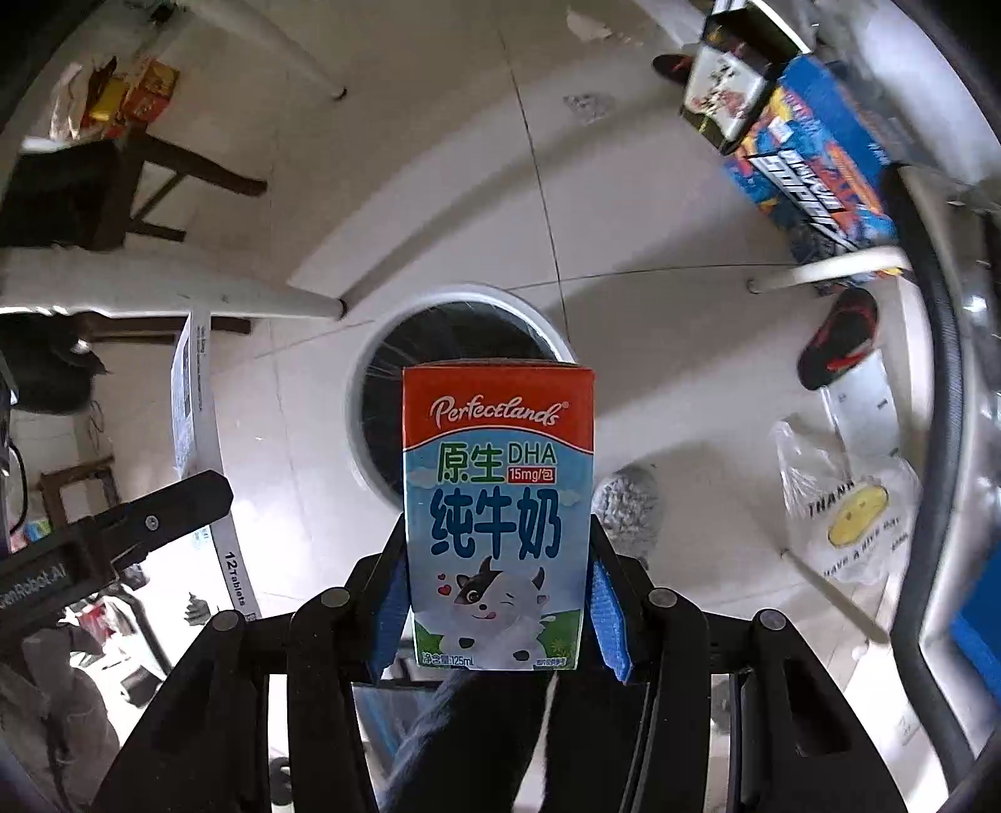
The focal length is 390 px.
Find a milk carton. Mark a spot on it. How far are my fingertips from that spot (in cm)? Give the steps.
Where the fingertips would meet: pixel (501, 533), depth ≈ 12.9 cm
Milk carton: pixel (498, 438), depth ≈ 9.6 cm
Ahead = object depth - fingertip depth = 9.6 - 12.9 = -3.3 cm
Right of the fingertips ≈ -0.1 cm
Down from the fingertips ≈ -3.4 cm
Distance = √(ahead² + right² + down²) = √((-3.3)² + (-0.1)² + (-3.4)²) = 4.7 cm
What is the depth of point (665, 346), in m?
0.55
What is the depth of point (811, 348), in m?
0.48
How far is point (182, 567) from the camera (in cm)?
93.7
